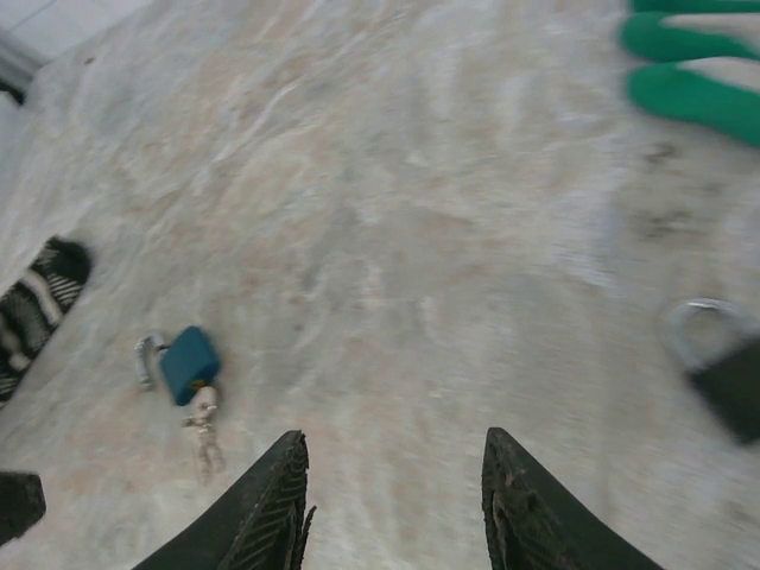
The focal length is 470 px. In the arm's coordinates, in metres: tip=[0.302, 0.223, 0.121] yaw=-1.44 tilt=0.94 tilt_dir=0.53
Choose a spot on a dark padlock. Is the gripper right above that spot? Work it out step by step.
Dark padlock: at (727, 371)
Where the gripper would land: (526, 463)
Error right in the image ≈ 0.073 m
Error up in the image ≈ 0.029 m
Image right, in the arm's axes = (cos(yaw), sin(yaw)) = (cos(-1.44), sin(-1.44)) = (0.130, -0.991)
Image up, in the arm's axes = (-sin(yaw), cos(yaw)) = (0.991, 0.130)
Move = error right · image right + error up · image up = 0.073 · (0.130, -0.991) + 0.029 · (0.991, 0.130) = (0.038, -0.069) m
Goal = tip + move = (0.302, 0.223) + (0.038, -0.069) = (0.340, 0.154) m
Distance to move = √(0.038² + (-0.069)²) = 0.079 m
Lined up (within 0.02 m)? 0.079 ≥ 0.02, so no
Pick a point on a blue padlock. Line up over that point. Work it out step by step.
Blue padlock: at (190, 362)
Where the gripper would land: (526, 463)
Error right in the image ≈ -0.189 m
Error up in the image ≈ 0.058 m
Image right, in the arm's axes = (cos(yaw), sin(yaw)) = (cos(-1.44), sin(-1.44)) = (0.130, -0.991)
Image up, in the arm's axes = (-sin(yaw), cos(yaw)) = (0.991, 0.130)
Move = error right · image right + error up · image up = -0.189 · (0.130, -0.991) + 0.058 · (0.991, 0.130) = (0.033, 0.195) m
Goal = tip + move = (0.302, 0.223) + (0.033, 0.195) = (0.335, 0.418) m
Distance to move = √(0.033² + 0.195²) = 0.198 m
Lined up before moving (within 0.02 m)? 0.198 ≥ 0.02, so no
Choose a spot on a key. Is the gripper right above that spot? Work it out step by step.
Key: at (204, 430)
Where the gripper would land: (526, 463)
Error right in the image ≈ -0.185 m
Error up in the image ≈ 0.020 m
Image right, in the arm's axes = (cos(yaw), sin(yaw)) = (cos(-1.44), sin(-1.44)) = (0.130, -0.991)
Image up, in the arm's axes = (-sin(yaw), cos(yaw)) = (0.991, 0.130)
Move = error right · image right + error up · image up = -0.185 · (0.130, -0.991) + 0.020 · (0.991, 0.130) = (-0.004, 0.186) m
Goal = tip + move = (0.302, 0.223) + (-0.004, 0.186) = (0.298, 0.409) m
Distance to move = √((-0.004)² + 0.186²) = 0.186 m
Lined up (within 0.02 m)? 0.186 ≥ 0.02, so no
